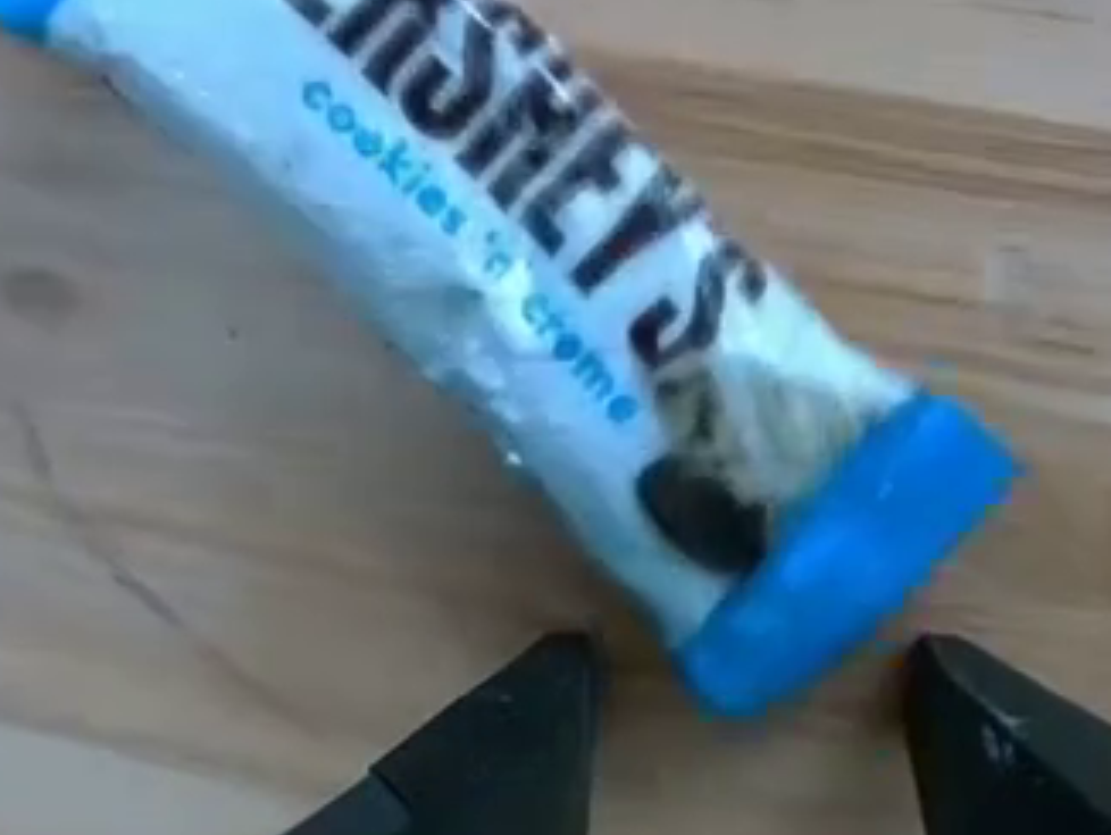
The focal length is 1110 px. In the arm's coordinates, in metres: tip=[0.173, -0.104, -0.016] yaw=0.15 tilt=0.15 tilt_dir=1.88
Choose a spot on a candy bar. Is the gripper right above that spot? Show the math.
Candy bar: pixel (506, 308)
Spot straight below the gripper: (766, 687)
Offset right in the image ≈ -0.023 m
Offset up in the image ≈ 0.038 m
Image right, in the arm's axes = (cos(yaw), sin(yaw)) = (cos(0.15), sin(0.15)) = (0.989, 0.149)
Image up, in the arm's axes = (-sin(yaw), cos(yaw)) = (-0.149, 0.989)
Move = offset right × image right + offset up × image up = -0.023 × (0.989, 0.149) + 0.038 × (-0.149, 0.989) = (-0.028, 0.034) m
New position = tip + move = (0.173, -0.104) + (-0.028, 0.034) = (0.145, -0.070) m
Distance to move = √((-0.028)² + 0.034²) = 0.044 m
Lined up (within 0.02 m)? 0.044 ≥ 0.02, so no
